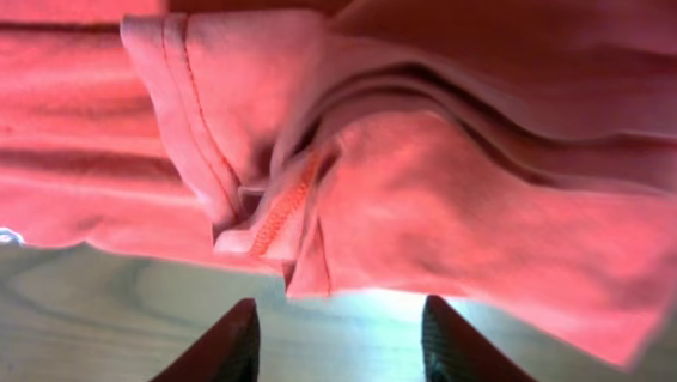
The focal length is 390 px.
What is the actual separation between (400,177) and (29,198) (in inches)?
7.80

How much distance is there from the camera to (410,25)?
10.7 cm

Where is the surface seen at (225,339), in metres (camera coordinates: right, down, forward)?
(-0.021, 0.027, 0.071)

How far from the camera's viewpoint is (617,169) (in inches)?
4.14

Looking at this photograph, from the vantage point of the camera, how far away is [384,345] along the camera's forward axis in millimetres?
207

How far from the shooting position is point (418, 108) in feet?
0.33

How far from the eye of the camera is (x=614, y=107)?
0.10m

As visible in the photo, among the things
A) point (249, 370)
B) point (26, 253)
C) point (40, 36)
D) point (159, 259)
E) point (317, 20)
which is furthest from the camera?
point (26, 253)

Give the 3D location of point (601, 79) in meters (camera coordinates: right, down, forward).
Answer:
(0.073, -0.031, 0.107)

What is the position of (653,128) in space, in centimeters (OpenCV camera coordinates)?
(8.5, -1.7, 10.3)

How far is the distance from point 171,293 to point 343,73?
176mm

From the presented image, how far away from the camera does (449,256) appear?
0.12 meters

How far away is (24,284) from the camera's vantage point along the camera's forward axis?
24.4cm

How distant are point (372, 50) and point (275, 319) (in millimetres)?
161

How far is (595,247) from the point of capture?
116 mm

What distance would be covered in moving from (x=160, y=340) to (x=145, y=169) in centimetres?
13.0

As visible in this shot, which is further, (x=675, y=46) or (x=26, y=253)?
(x=26, y=253)

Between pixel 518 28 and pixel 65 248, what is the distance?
0.25 m

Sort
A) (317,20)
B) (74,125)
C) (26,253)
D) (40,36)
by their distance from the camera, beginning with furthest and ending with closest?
(26,253) > (74,125) > (40,36) > (317,20)

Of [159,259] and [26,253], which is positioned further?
[26,253]

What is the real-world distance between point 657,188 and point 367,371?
0.558ft

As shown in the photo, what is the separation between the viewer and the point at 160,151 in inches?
6.51

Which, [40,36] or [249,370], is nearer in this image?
[249,370]
